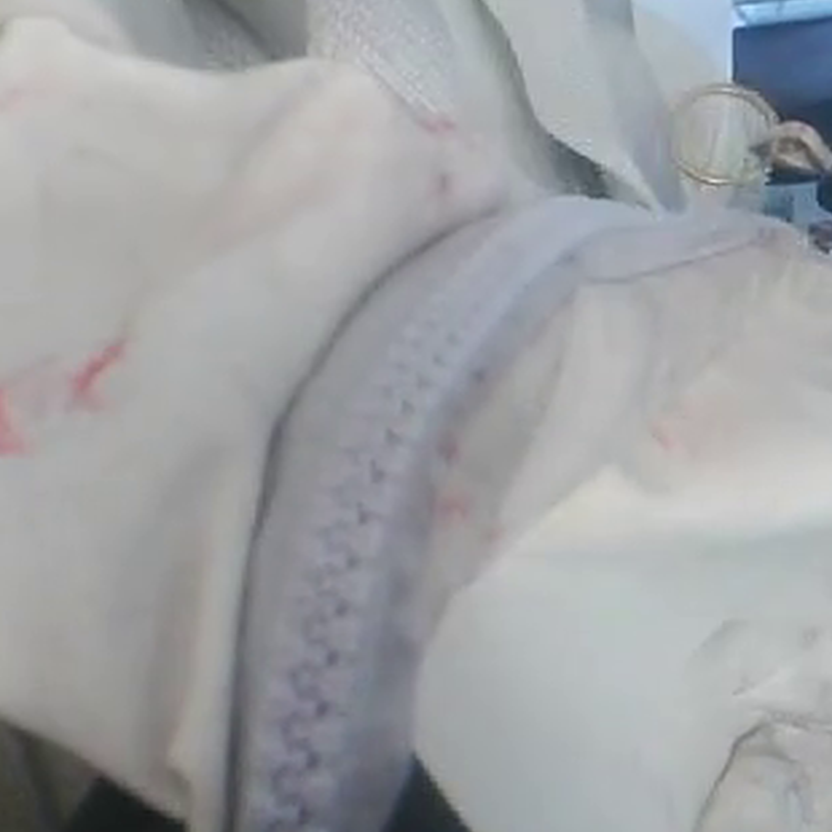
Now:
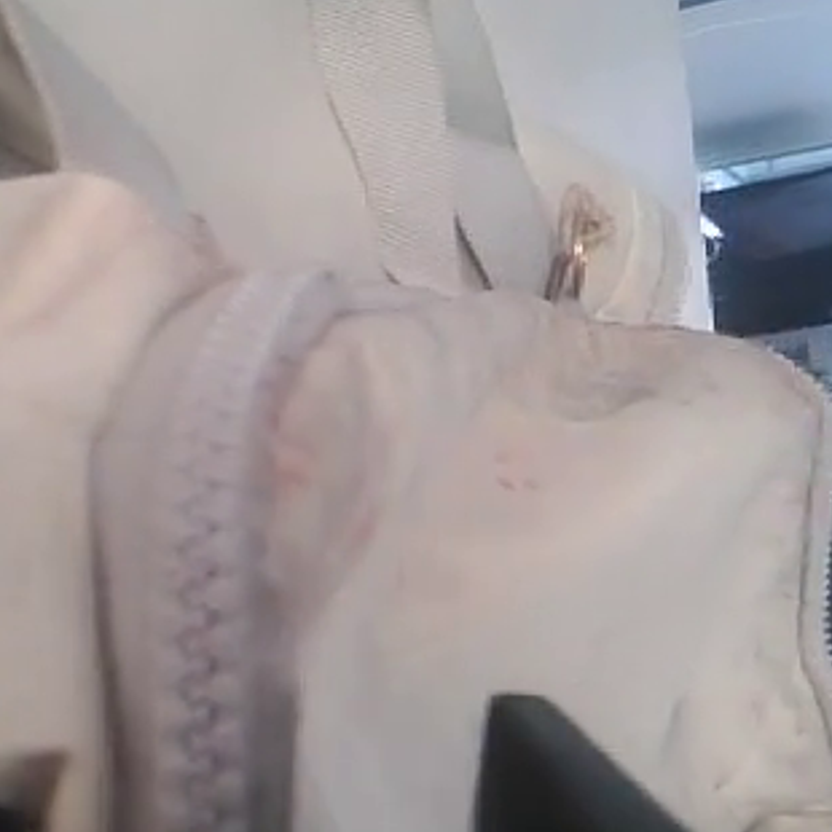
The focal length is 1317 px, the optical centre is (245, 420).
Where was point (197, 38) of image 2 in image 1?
out of view
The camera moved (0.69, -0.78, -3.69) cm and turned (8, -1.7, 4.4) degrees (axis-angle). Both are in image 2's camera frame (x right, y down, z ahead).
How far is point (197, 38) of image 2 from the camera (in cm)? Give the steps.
Match in image 1: out of view, so can't triangulate
Estimated depth: about 31.3 cm
